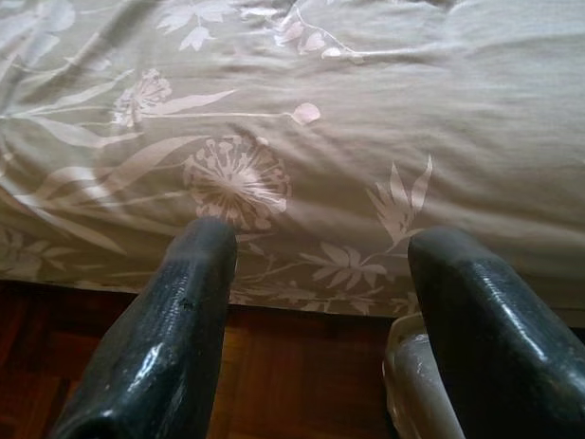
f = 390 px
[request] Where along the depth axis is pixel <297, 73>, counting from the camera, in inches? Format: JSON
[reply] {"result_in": 12.6}
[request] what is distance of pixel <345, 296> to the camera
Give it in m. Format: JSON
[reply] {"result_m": 0.392}
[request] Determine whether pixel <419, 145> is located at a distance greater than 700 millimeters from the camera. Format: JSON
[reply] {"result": false}
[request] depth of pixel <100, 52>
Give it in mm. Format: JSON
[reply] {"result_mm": 364}
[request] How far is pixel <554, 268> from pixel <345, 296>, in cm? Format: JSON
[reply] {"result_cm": 18.5}
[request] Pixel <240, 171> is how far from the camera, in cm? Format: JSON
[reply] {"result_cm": 30.4}
